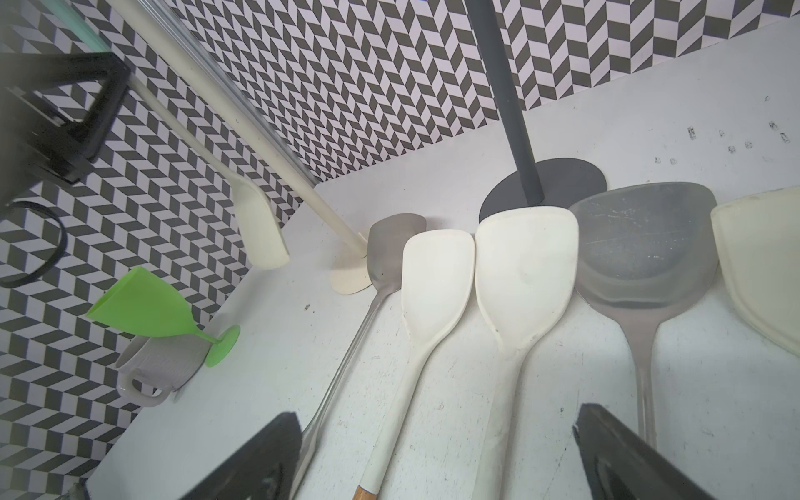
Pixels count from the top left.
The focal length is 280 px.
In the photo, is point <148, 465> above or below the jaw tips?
below
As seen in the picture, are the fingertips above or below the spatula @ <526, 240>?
below
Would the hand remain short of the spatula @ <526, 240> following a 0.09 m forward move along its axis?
yes
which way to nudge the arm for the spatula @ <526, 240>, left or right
right
